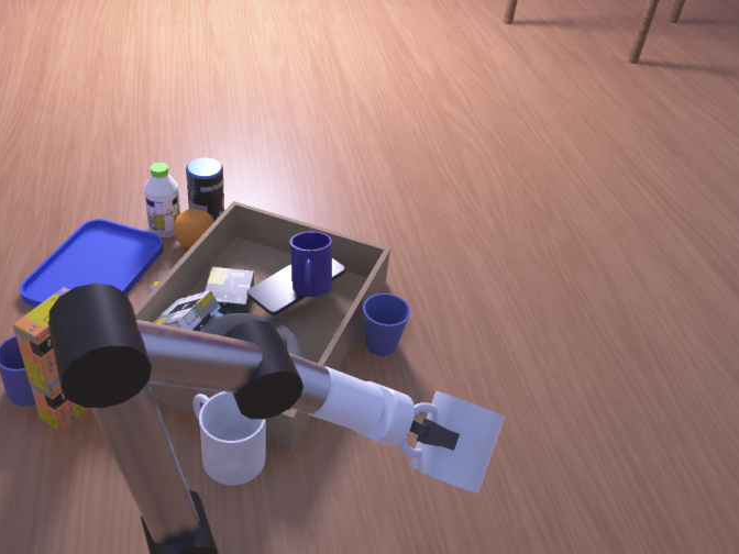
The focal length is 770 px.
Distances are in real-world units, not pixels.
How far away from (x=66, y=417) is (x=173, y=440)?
0.15 meters

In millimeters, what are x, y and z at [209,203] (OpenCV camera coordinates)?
(-289, -132, 1370)

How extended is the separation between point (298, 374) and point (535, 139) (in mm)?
1219

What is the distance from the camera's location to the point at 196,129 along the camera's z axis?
5.515ft

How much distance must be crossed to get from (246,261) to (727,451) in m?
0.82

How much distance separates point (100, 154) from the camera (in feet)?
5.16

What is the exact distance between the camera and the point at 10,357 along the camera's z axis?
1.08 metres

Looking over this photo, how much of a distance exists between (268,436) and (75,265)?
504mm

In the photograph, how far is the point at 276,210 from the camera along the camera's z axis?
4.858 ft

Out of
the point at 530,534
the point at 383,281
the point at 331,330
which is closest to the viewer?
the point at 530,534

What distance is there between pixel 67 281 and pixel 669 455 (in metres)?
0.98

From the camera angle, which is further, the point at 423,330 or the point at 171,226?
the point at 171,226

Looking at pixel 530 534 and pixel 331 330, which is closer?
pixel 530 534

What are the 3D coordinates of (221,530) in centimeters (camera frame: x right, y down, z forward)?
(-18.7, 32.0, 95.9)

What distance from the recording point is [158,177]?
4.322 feet

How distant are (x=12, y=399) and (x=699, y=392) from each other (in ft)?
3.40

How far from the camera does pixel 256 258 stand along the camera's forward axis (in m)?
1.36

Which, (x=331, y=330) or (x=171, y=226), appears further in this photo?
(x=171, y=226)

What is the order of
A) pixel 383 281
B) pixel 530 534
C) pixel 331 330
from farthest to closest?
pixel 383 281, pixel 331 330, pixel 530 534

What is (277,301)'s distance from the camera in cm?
121.9

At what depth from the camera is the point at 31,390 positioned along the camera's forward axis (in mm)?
1054

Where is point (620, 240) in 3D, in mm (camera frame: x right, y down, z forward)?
(487, -72, 1511)

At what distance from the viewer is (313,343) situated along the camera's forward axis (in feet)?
3.99
